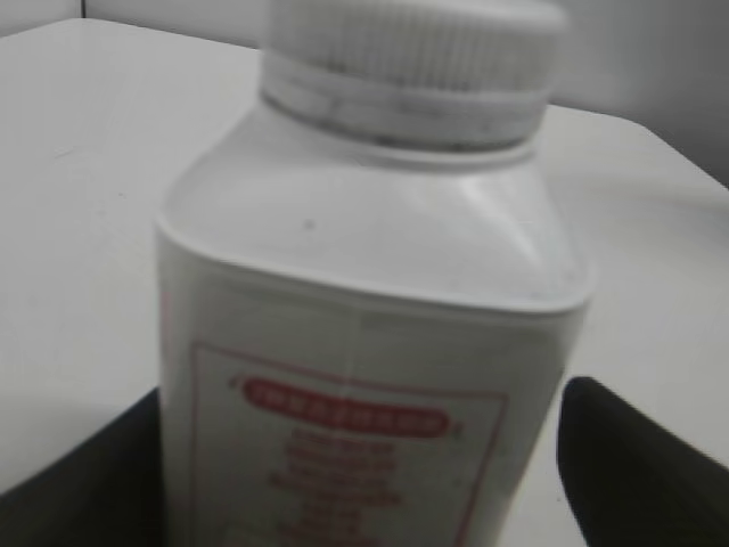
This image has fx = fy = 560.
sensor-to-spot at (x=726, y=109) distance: 0.582 meters
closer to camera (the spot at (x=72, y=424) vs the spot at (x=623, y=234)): The spot at (x=72, y=424)
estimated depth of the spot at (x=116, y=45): 0.478 meters
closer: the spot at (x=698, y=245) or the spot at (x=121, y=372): The spot at (x=121, y=372)
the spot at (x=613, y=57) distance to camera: 0.562 meters
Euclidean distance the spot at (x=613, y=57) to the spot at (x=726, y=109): 0.135 meters
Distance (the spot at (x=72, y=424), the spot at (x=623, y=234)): 0.297 meters
